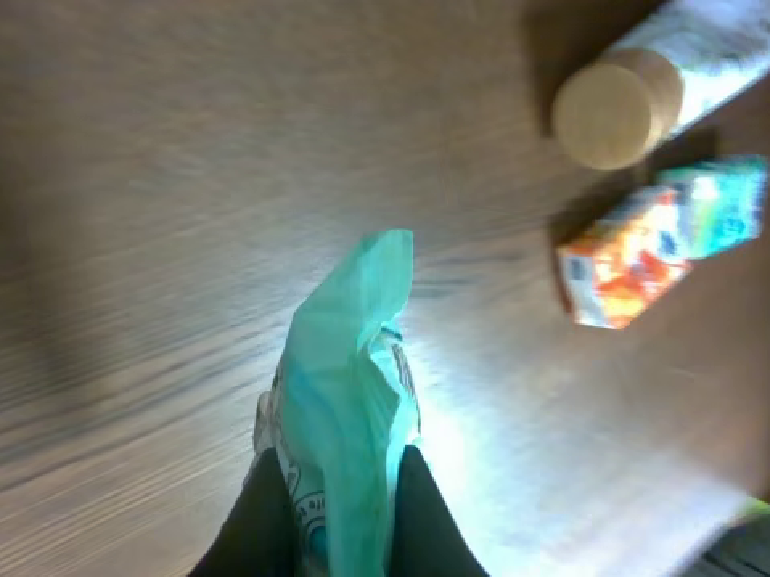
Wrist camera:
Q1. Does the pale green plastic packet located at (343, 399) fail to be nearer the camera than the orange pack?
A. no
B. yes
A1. A

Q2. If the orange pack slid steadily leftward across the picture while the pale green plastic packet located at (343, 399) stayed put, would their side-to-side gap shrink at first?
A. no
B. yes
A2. B

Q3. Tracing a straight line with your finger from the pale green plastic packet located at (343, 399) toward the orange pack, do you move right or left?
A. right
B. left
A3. A

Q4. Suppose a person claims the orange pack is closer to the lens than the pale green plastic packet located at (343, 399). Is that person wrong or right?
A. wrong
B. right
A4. A

